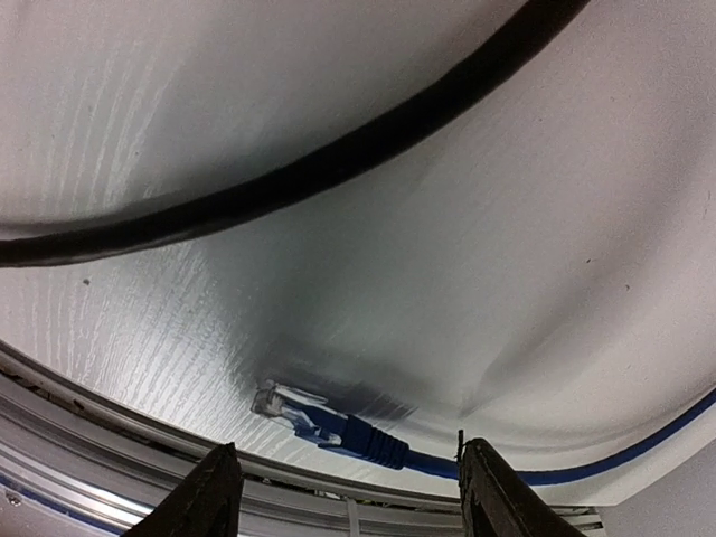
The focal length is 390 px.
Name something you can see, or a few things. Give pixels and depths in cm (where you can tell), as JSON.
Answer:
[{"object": "blue plug", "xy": [319, 417], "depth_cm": 8.9}, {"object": "thick black cable", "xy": [281, 180]}]

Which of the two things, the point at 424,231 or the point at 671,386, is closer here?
the point at 424,231

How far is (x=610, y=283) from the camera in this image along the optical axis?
0.080 metres

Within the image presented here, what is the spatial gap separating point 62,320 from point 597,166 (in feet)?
0.408

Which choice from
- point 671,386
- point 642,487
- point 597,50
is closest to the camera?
point 597,50

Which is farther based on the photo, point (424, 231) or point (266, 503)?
point (266, 503)

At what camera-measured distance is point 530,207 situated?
67 millimetres

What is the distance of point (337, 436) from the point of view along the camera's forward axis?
0.292 ft

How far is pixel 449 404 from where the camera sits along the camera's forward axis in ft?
0.335

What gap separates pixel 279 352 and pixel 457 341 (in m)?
0.041

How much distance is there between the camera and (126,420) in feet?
0.430

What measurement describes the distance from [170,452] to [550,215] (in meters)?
0.167

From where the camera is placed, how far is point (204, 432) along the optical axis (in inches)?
4.13

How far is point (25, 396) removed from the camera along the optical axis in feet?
0.368

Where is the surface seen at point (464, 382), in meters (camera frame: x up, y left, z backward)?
(-0.030, -0.031, -0.096)

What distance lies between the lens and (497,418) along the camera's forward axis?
0.360 ft

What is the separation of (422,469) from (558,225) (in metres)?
0.079

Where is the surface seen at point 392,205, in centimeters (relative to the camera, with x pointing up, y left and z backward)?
(1.1, -0.7, -6.5)
